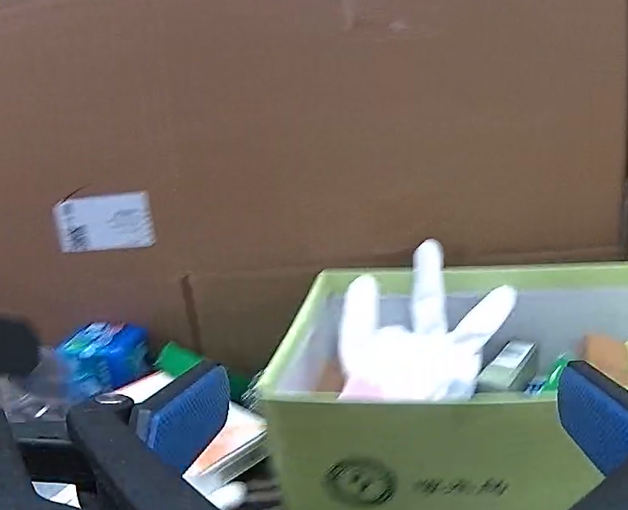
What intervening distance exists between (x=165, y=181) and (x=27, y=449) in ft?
1.159

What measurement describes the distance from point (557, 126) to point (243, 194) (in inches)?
8.89

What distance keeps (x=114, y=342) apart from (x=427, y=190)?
0.252 metres

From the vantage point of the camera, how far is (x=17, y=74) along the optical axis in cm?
40.4

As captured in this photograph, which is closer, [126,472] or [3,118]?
[126,472]

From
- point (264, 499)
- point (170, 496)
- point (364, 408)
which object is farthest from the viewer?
point (264, 499)

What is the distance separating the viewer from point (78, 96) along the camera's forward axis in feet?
1.332

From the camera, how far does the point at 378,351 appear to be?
1.150 feet

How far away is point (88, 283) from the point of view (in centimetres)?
45.4

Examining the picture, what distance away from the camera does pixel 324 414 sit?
27.9 centimetres

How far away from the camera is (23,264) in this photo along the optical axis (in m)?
0.455

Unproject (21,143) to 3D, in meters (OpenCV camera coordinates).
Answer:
(-0.228, -0.082, 0.422)

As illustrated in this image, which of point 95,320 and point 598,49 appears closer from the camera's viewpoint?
point 598,49

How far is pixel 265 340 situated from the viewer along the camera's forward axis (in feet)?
1.500

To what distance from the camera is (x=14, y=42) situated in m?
0.396

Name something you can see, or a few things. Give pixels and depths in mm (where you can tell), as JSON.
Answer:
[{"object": "white glove", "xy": [417, 343], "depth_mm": 366}, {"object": "blue pack", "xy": [105, 351], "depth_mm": 416}, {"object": "tall brown cardboard wall", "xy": [400, 40], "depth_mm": 378}, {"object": "green box", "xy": [481, 452], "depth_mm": 269}, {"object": "orange-and-white carton", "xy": [222, 444]}]

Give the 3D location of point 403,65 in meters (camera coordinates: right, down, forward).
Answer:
(0.058, -0.126, 0.383)

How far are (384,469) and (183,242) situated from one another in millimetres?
230
